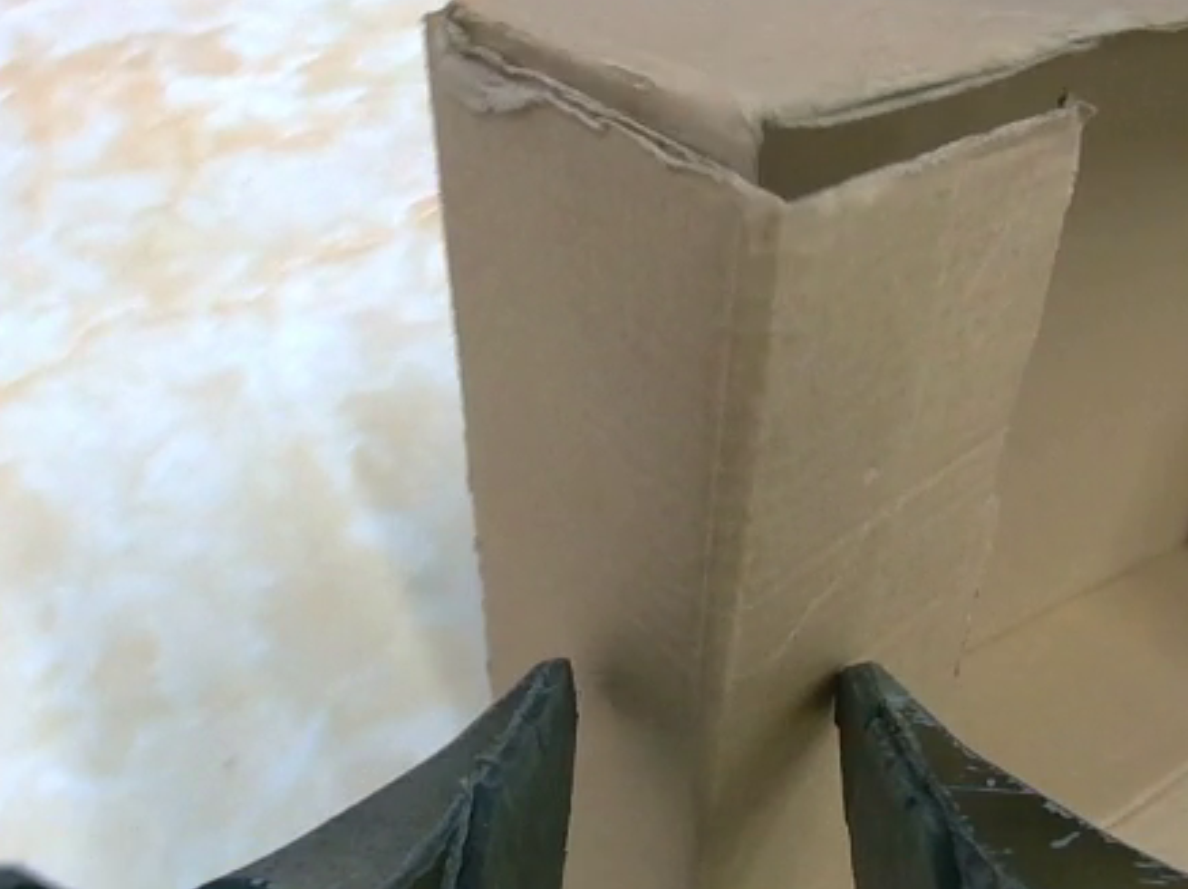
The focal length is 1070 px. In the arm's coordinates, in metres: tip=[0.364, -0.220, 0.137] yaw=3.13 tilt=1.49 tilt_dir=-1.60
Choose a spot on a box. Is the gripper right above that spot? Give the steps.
Box: pixel (950, 322)
Going straight down, the gripper lands at: (719, 692)
Offset right in the image ≈ 0.019 m
Offset up in the image ≈ 0.024 m
Image right, in the arm's axes = (cos(yaw), sin(yaw)) = (cos(3.13), sin(3.13)) = (-1.000, 0.012)
Image up, in the arm's axes = (-sin(yaw), cos(yaw)) = (-0.012, -1.000)
Move = offset right × image right + offset up × image up = 0.019 × (-1.000, 0.012) + 0.024 × (-0.012, -1.000) = (-0.019, -0.024) m
Target = tip + move = (0.364, -0.220) + (-0.019, -0.024) = (0.345, -0.244) m
Distance to move = √((-0.019)² + (-0.024)²) = 0.031 m
Lined up (within 0.02 m)? 0.031 ≥ 0.02, so no
